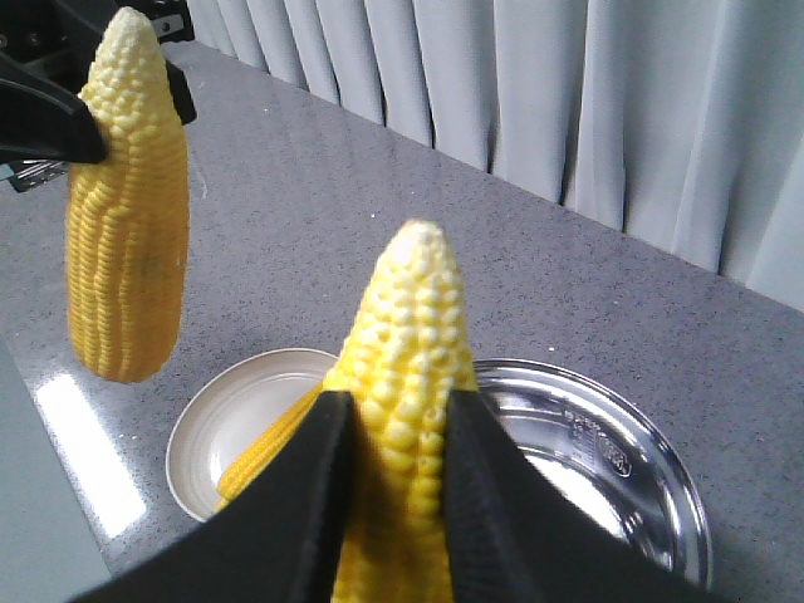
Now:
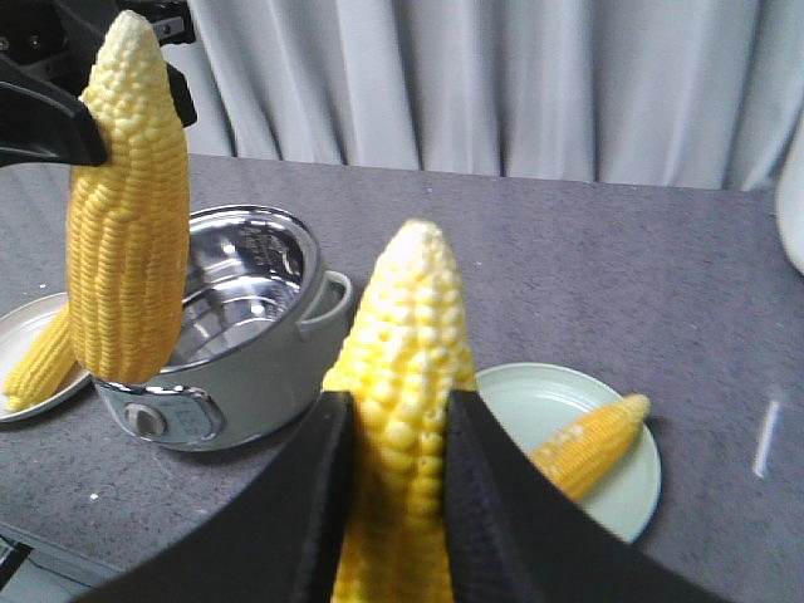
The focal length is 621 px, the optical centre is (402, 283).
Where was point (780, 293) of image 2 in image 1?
out of view
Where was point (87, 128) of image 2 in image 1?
moved
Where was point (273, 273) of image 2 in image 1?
hidden
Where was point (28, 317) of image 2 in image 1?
hidden
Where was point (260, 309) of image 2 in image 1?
hidden
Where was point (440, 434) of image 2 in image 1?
on the gripper
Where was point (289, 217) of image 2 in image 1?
hidden
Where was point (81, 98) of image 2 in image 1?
moved
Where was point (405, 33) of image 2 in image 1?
[627, 49]
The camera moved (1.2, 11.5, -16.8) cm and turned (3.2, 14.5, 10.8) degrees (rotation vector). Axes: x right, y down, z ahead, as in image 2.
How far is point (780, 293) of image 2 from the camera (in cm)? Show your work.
Same point in image 1: out of view, so can't triangulate
Depth ≈ 61.0 cm
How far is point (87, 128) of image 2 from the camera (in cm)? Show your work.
Same point in image 1: it moved, so can't triangulate
Depth ≈ 21.7 cm
